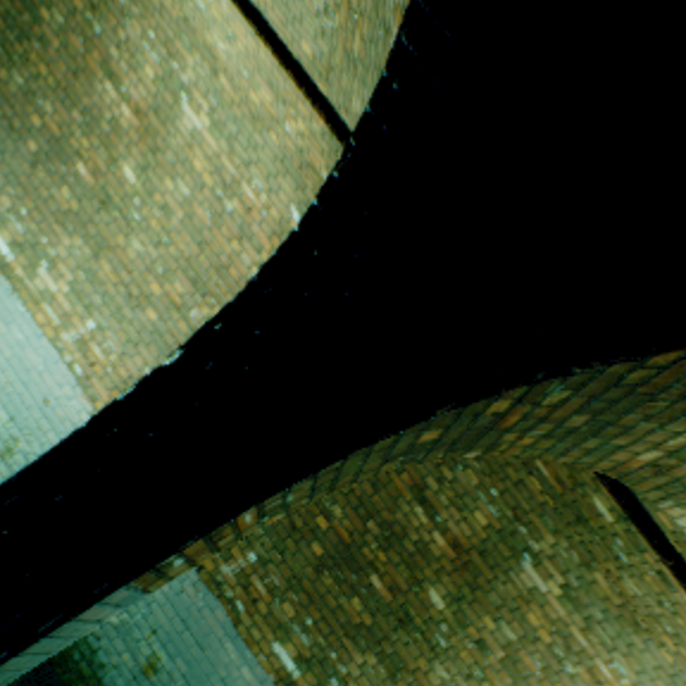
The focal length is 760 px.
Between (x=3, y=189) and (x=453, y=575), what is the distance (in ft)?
19.4

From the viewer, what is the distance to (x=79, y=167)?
26.4 ft

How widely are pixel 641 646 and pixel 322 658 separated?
275 cm

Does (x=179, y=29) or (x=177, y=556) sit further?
(x=179, y=29)

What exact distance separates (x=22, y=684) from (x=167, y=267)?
413cm

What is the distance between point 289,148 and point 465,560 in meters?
3.63

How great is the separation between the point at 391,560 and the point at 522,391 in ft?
15.8

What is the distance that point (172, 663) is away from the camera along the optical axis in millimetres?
6515

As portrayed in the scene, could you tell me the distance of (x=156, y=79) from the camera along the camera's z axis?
24.7 feet

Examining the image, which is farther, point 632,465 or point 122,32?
point 122,32

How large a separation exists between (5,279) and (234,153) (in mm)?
2699

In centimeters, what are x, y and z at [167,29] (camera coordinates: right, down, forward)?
(-153, -258, 723)

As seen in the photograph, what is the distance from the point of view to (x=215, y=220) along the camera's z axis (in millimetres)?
7407

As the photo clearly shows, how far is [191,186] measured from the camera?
751cm

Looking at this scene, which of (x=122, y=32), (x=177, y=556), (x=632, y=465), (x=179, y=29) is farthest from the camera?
(x=122, y=32)

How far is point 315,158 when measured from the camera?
19.5ft

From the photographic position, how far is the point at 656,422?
108 inches

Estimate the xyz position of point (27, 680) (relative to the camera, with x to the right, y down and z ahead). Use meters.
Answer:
(-2.86, 3.03, 6.26)

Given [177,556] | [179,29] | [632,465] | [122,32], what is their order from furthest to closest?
[122,32]
[179,29]
[632,465]
[177,556]

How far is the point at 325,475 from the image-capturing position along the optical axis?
2336 millimetres

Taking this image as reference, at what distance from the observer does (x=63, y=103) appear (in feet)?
26.7

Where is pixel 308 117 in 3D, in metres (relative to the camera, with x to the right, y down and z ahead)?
(-0.26, -1.46, 5.68)
